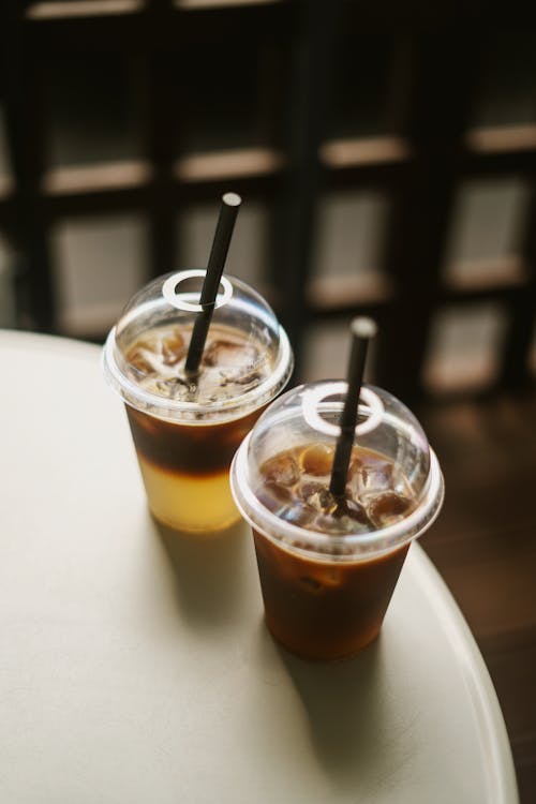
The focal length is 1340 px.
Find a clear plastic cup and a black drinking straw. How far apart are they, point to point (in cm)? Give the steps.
Clear plastic cup: pixel (325, 530), depth ≈ 60.7 cm
Black drinking straw: pixel (212, 281), depth ≈ 64.6 cm
Offset across the image ≈ 12.7 cm
Depth offset = 64.6 - 60.7 = 3.9 cm
Total distance = sqrt(offset across the image^2 + depth offset^2) = sqrt(12.7^2 + 3.9^2) = 13.3 cm
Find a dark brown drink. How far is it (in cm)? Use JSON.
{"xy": [196, 392], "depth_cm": 66.5}
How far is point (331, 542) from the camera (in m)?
0.596
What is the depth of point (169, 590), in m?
0.687
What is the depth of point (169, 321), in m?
0.711
